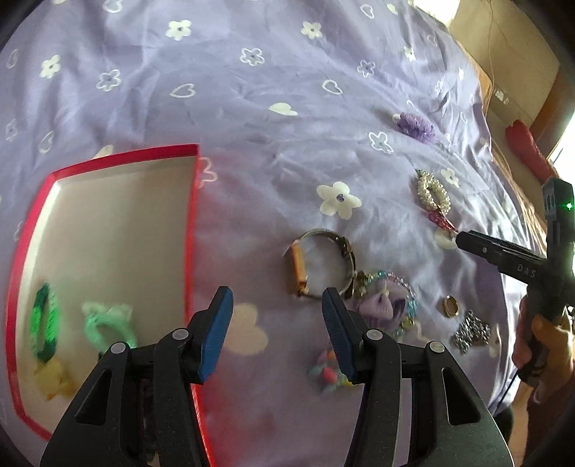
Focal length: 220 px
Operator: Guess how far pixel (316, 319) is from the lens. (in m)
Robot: ~0.15 m
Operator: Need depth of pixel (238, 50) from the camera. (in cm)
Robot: ~27 cm
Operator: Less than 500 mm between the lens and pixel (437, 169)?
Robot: yes
